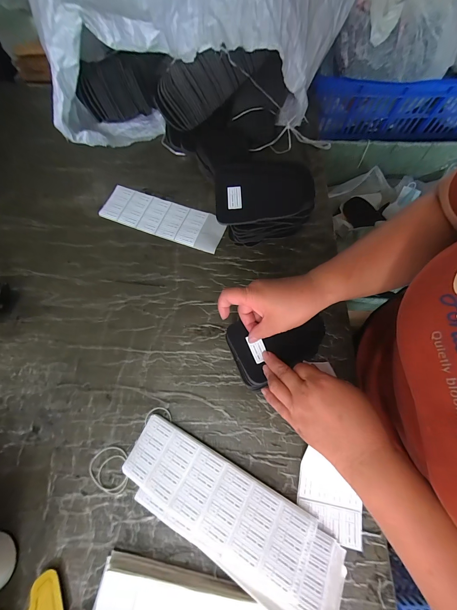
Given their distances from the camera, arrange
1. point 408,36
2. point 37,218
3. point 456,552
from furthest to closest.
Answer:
point 408,36 → point 37,218 → point 456,552

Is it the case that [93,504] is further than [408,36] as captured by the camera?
No

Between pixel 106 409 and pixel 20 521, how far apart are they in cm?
16.9

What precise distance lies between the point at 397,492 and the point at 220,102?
651mm

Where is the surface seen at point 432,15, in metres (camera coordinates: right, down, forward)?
(0.419, -0.594, 0.540)

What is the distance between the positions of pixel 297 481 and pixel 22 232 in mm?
643

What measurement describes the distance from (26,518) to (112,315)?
299 mm

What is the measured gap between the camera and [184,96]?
0.479 meters

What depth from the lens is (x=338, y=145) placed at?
2.384ft

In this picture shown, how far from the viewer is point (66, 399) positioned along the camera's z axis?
39.8 centimetres

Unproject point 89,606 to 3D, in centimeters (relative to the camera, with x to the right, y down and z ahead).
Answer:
(-17.2, 37.1, 31.4)

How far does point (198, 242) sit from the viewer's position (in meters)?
0.496

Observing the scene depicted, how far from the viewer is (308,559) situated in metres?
0.318

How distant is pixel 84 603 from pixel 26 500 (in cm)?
14.5

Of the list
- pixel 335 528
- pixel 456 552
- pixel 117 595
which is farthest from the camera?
pixel 335 528

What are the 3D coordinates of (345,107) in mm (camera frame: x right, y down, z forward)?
(320, -542, 715)

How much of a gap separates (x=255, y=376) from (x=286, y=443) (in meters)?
0.116

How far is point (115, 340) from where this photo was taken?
0.433 m

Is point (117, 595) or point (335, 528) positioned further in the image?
point (335, 528)

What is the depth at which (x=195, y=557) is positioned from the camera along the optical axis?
33.4 centimetres

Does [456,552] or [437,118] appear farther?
[437,118]

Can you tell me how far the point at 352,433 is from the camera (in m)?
0.255

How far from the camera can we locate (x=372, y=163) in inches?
30.95
